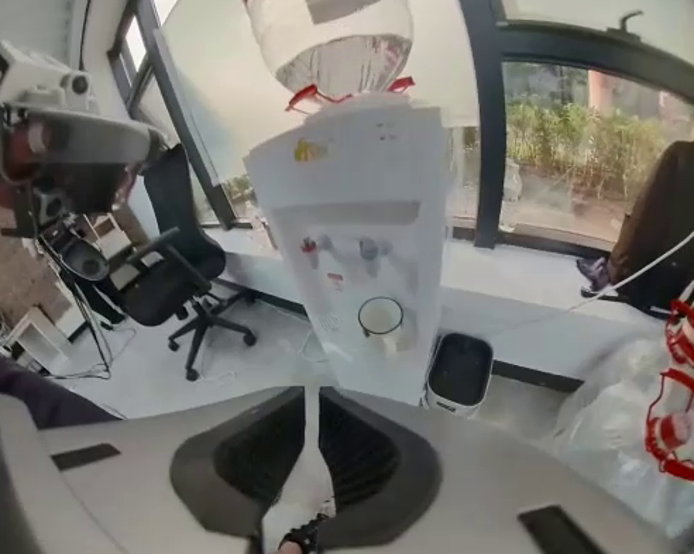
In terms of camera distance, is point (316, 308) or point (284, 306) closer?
point (316, 308)

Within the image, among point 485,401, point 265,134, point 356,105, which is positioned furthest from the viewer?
point 265,134

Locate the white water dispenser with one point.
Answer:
(358,206)

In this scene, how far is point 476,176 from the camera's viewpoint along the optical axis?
0.697 metres

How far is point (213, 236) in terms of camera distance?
1556 millimetres

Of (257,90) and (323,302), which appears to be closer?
(323,302)

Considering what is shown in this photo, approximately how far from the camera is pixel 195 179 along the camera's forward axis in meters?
1.339

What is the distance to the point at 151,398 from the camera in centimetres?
84.5

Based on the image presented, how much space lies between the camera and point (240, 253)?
1162mm

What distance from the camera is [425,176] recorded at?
0.211m

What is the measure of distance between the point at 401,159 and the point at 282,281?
3.260ft

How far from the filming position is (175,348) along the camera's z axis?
111.2 cm

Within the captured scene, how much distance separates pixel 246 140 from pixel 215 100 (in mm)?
352

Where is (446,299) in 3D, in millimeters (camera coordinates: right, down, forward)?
(311, 69, 644)

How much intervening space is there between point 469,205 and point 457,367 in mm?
600

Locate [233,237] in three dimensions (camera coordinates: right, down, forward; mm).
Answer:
(-816, -293, 1396)

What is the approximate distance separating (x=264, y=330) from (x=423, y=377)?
952 millimetres

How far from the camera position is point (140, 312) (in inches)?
27.63
